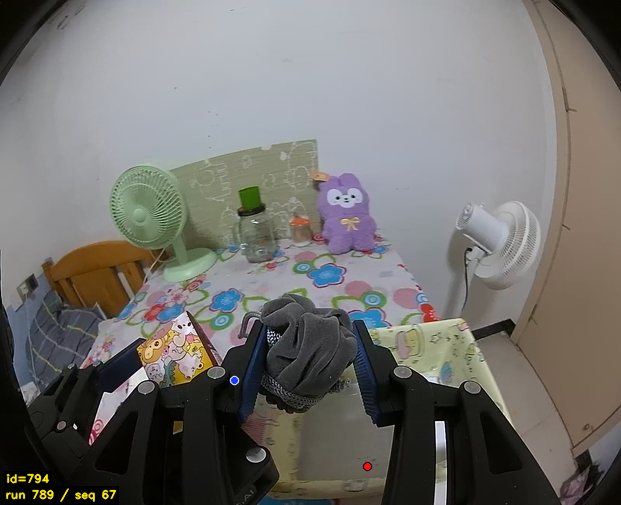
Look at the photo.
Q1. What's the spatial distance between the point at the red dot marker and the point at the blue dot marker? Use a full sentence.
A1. The real-world distance between the point at the red dot marker and the point at the blue dot marker is approximately 20.9 centimeters.

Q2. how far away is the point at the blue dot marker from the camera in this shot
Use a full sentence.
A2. The point at the blue dot marker has a depth from the camera of 7.5 centimeters.

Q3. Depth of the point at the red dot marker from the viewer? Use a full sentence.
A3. The point at the red dot marker lies at roughly 17.5 centimeters from the camera.

